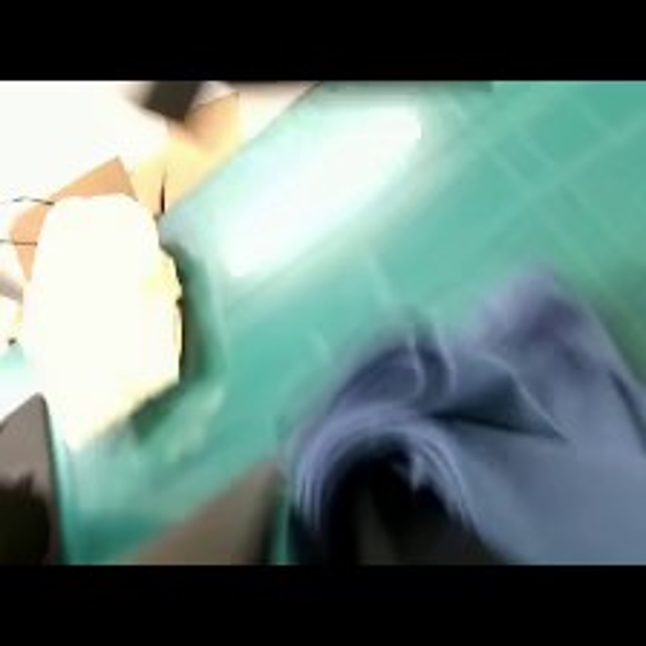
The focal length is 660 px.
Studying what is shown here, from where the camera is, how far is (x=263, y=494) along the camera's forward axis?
0.436 feet

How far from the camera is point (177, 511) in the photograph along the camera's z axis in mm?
532

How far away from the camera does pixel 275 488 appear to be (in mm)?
140

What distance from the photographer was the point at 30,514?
578mm
